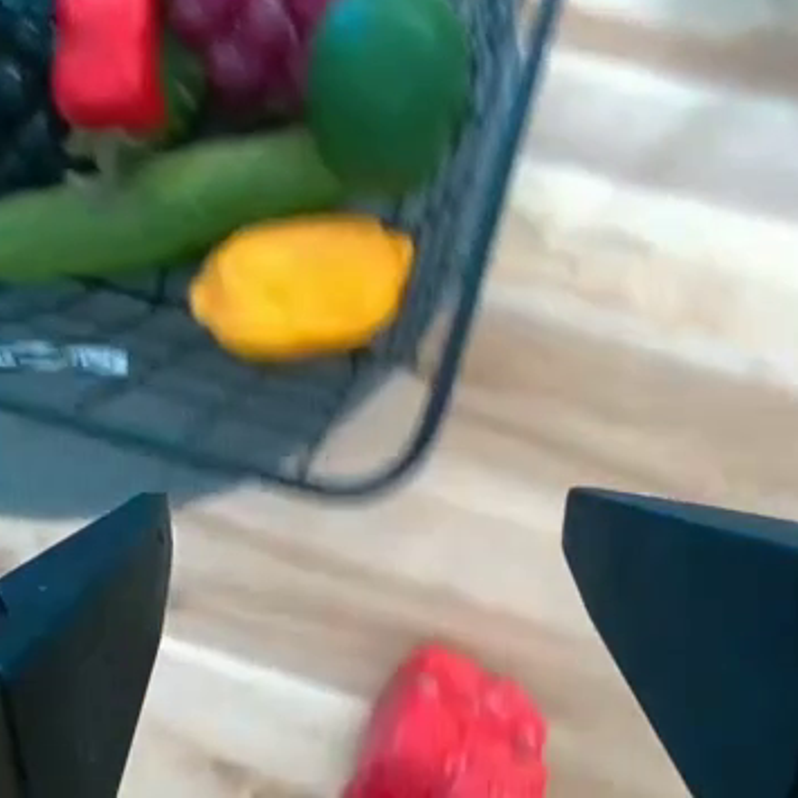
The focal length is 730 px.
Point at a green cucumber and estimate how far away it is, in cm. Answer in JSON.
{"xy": [93, 232], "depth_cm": 26.1}
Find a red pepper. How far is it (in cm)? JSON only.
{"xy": [106, 88], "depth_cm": 22.2}
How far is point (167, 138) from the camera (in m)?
0.254
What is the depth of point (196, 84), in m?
0.250
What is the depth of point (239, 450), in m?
0.298
